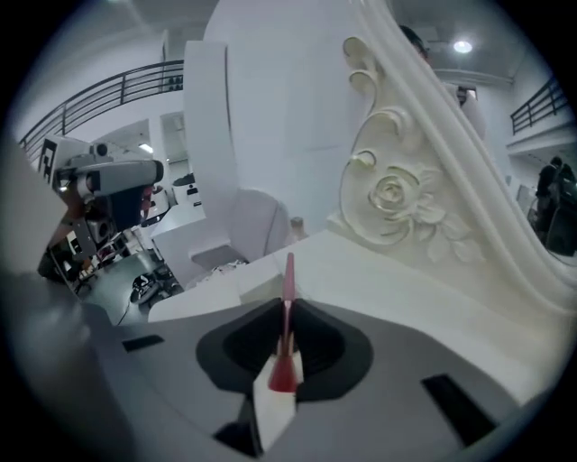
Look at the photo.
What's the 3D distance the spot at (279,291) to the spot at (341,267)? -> About 10.7 cm apart.
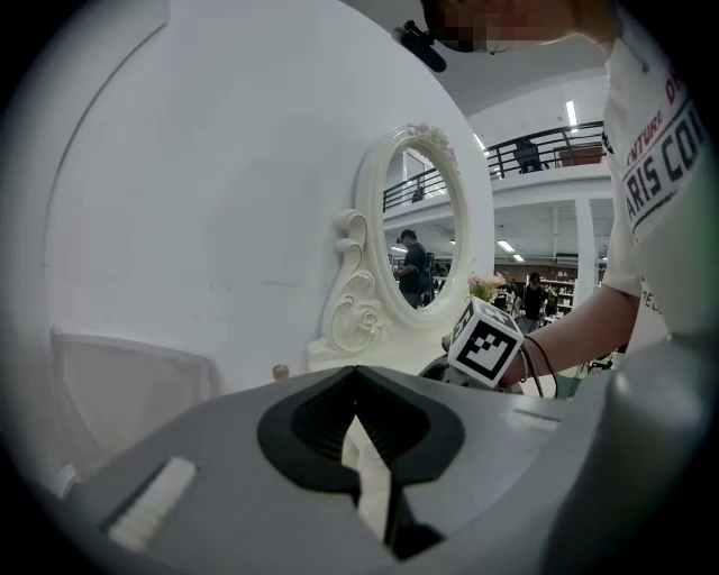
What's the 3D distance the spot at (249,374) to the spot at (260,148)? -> About 46.9 cm apart.
